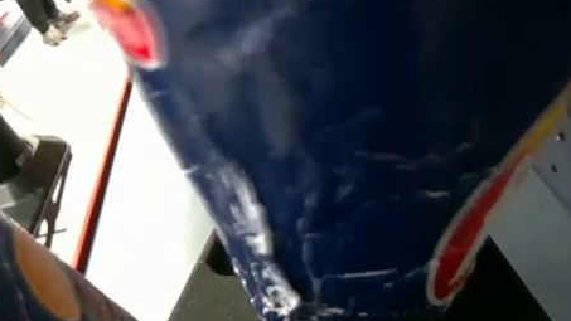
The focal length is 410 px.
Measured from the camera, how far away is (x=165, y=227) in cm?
30.7

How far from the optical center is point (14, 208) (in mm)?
508

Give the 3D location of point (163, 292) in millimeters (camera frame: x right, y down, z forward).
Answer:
(-78, 85, 265)

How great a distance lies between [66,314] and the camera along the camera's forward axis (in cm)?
15.5

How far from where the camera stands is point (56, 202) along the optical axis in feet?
1.78

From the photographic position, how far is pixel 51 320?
0.15m

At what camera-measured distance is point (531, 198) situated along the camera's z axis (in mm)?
235

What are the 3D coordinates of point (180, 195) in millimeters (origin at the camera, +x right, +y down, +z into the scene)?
(-82, 28, 328)

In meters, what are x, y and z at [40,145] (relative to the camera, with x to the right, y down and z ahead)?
(-0.332, -0.020, 0.573)

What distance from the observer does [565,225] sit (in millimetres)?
217

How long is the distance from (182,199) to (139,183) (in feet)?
0.15

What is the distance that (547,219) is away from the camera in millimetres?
223

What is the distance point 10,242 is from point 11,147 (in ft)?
1.51

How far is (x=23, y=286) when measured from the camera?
0.14 meters
